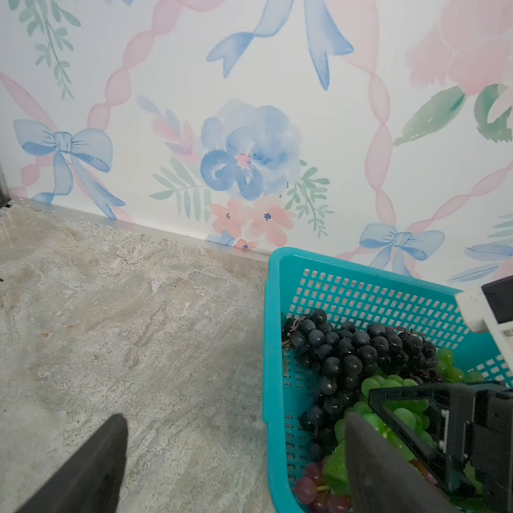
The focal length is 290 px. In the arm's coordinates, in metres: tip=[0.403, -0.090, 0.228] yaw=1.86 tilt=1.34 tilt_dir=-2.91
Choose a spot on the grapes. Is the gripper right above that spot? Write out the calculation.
Grapes: at (356, 350)
Going straight down, the gripper lands: below the image
Offset right in the image ≈ 0.168 m
Offset up in the image ≈ 0.140 m
Image right, in the arm's axes = (cos(yaw), sin(yaw)) = (cos(1.86), sin(1.86)) = (-0.285, 0.958)
Image up, in the arm's axes = (-sin(yaw), cos(yaw)) = (-0.958, -0.285)
Move = offset right * image right + offset up * image up = 0.168 * (-0.285, 0.958) + 0.140 * (-0.958, -0.285) = (-0.182, 0.121) m
New position = tip + move = (0.403, -0.090) + (-0.182, 0.121) = (0.221, 0.031) m
Length of the move = sqrt((-0.182)^2 + 0.121^2) = 0.219 m
Lined up (within 0.02 m)? 0.219 >= 0.02, so no
